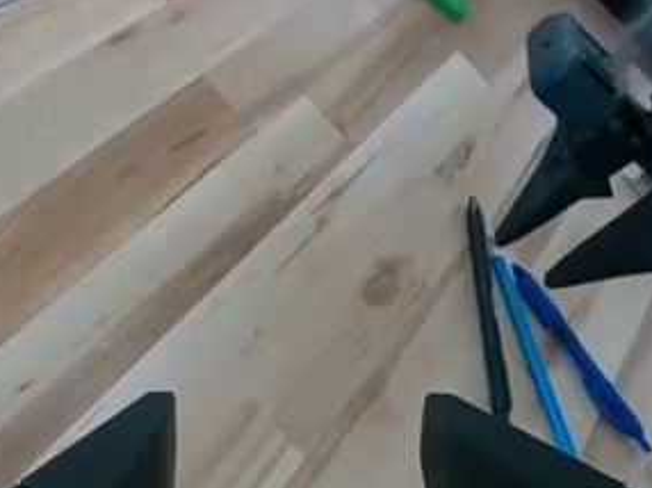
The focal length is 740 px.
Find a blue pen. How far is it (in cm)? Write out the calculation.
Position in the image: (600, 388)
Edges: (514, 268), (645, 452)
Span in pixels = √((645 − 514)² + (452 − 268)²) = 226 px
True span ≈ 13.8 cm
Distance from the camera = focal length × true span / span in pixels = 740 × 13.8 / 226 = 45.2 cm
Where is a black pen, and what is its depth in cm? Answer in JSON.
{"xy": [500, 395], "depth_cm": 41.5}
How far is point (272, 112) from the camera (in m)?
0.416
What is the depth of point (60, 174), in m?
0.345
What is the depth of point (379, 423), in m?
0.377
